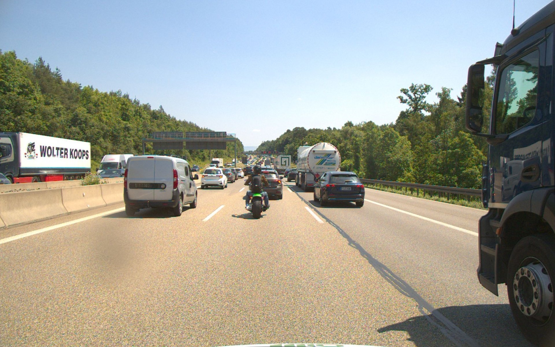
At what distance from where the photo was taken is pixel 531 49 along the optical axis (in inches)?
177

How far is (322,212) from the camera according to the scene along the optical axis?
56.9ft

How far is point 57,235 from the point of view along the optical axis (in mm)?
10578

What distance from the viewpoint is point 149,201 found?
14.2 meters

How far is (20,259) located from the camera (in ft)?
26.0

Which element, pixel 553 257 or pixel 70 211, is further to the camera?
pixel 70 211

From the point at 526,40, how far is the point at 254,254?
5.59 m

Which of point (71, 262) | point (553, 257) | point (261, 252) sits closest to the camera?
point (553, 257)

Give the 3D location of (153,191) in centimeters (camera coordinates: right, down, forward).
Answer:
(-392, 61, 1426)

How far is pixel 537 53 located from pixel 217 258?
5637 mm

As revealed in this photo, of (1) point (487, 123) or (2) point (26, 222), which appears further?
(2) point (26, 222)

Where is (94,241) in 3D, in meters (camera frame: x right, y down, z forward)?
(-3.95, 1.42, 9.84)

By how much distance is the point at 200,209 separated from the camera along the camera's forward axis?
17747 mm

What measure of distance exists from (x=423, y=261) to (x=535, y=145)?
407 cm

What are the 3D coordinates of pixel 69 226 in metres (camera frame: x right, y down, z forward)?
(-5.59, 1.40, 12.26)

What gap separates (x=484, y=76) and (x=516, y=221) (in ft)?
4.61

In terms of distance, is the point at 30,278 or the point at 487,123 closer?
the point at 487,123

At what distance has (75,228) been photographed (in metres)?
12.0

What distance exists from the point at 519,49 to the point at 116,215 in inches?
519

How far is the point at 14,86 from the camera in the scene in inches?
2663

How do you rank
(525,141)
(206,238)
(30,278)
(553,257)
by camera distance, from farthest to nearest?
(206,238) > (30,278) > (525,141) > (553,257)

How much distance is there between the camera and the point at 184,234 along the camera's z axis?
1093 centimetres

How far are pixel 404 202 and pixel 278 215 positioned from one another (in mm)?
9476
